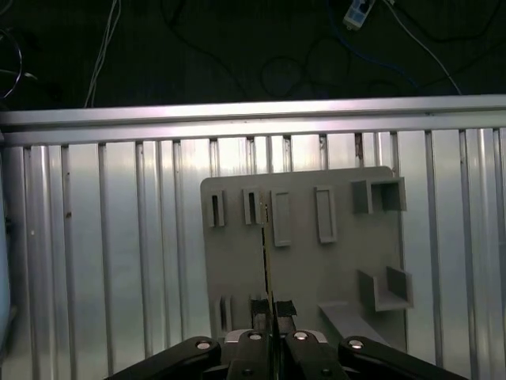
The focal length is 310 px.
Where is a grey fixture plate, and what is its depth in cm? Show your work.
Position in the image: (324, 241)
Opposite edges: (206, 257), (400, 257)
Span in the image = 400 - 206 = 194 px
True span ~ 20.9 cm
Depth = focal length * true span / span in the image = 310 * 20.9 / 194 = 33.4 cm
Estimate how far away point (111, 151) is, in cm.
33.5
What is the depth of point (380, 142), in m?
0.345
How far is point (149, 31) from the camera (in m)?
1.181
